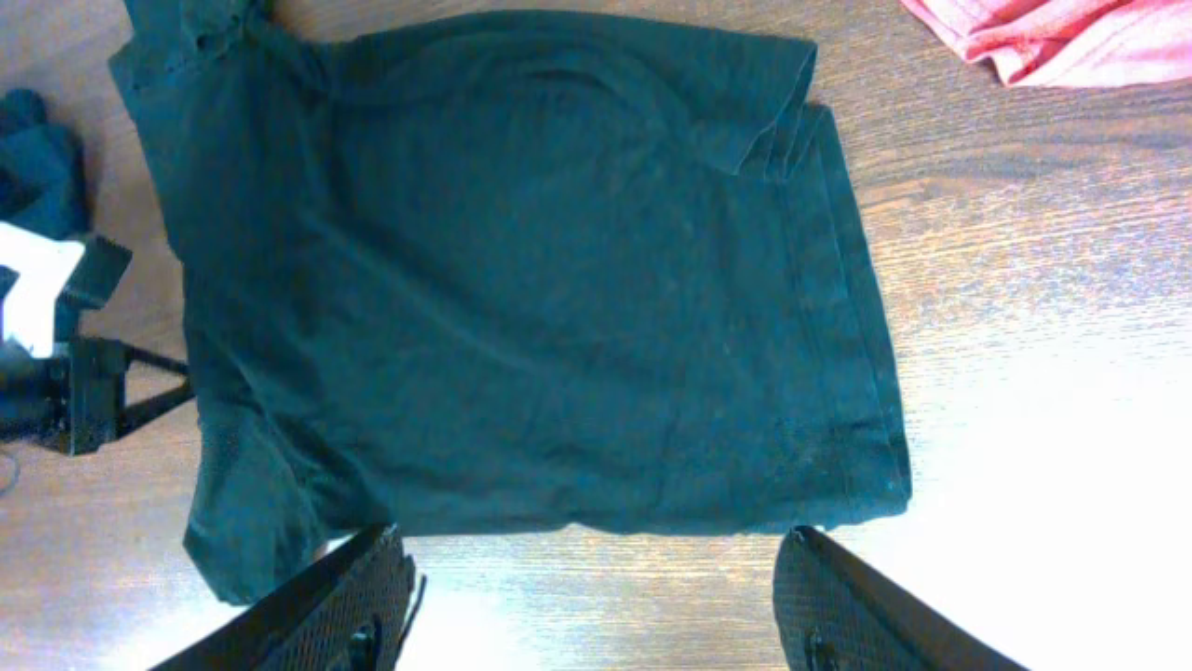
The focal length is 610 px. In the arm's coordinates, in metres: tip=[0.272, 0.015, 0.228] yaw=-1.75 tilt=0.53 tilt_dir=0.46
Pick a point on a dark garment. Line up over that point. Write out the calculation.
Dark garment: at (535, 325)
Going straight down, the gripper lands at: (741, 397)
Offset right in the picture ≈ -0.119 m
Offset up in the picture ≈ 0.037 m
Picture right, in the arm's axes = (cos(yaw), sin(yaw)) = (cos(-1.75), sin(-1.75)) = (-0.178, -0.984)
Picture up, in the arm's axes = (-sin(yaw), cos(yaw)) = (0.984, -0.178)
Move = offset right · picture right + offset up · picture up = -0.119 · (-0.178, -0.984) + 0.037 · (0.984, -0.178) = (0.058, 0.111) m
New position = tip + move = (0.272, 0.015) + (0.058, 0.111) = (0.330, 0.126) m
Distance to move = √(0.058² + 0.111²) = 0.125 m
Lined up before the move (within 0.02 m)? 0.125 ≥ 0.02, so no
